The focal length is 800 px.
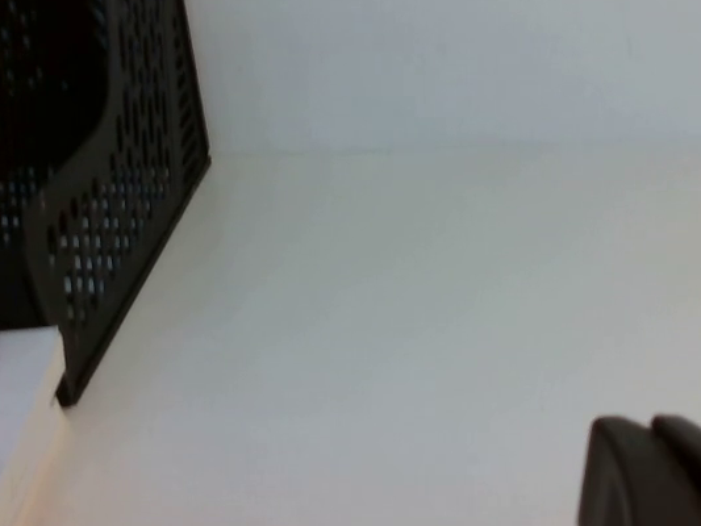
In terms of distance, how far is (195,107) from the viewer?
0.586 meters

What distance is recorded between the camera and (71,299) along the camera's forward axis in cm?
38.9

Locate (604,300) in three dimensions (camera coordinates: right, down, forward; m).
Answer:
(0.139, 0.021, 0.445)

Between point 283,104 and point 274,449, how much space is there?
1.025ft

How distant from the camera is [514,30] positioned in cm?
56.2

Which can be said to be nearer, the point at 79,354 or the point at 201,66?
the point at 79,354

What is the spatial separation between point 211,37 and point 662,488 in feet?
1.757

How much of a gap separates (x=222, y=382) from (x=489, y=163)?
27.3 cm

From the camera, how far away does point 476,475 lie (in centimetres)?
35.1

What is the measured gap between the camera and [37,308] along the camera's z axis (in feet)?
1.198

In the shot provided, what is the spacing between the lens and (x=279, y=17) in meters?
0.565

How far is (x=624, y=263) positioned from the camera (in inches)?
18.60

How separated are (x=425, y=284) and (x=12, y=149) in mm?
307

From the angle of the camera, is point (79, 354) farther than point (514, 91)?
No

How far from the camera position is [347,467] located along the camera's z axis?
356mm

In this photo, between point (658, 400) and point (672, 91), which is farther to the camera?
point (672, 91)

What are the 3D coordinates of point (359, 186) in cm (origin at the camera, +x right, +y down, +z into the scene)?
(0.6, -5.4, 55.6)

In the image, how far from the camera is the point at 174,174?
0.541 metres

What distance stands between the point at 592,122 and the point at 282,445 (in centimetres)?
36.1

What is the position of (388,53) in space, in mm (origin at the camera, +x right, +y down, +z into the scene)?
(27, -151, 575)

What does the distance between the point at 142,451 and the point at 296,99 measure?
317mm
